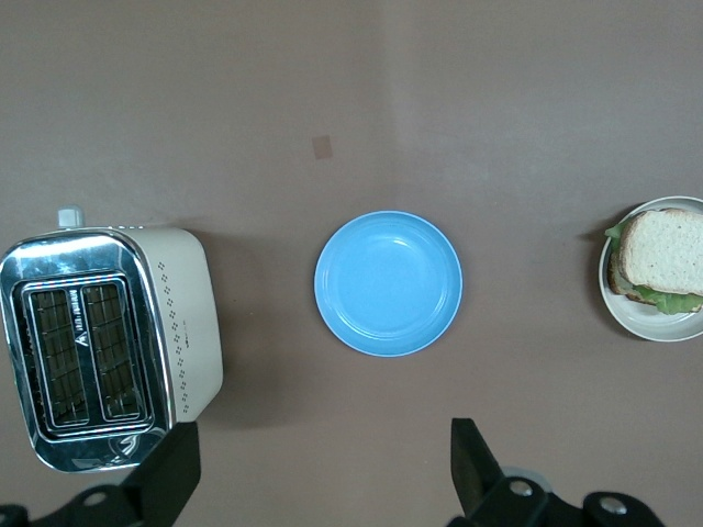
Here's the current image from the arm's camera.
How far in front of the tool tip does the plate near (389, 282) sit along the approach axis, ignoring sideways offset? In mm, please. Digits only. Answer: 426
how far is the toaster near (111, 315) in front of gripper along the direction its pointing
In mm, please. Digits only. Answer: 276
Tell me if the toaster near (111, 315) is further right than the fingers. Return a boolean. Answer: false
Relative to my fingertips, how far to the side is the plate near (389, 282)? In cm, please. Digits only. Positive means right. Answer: 5.7
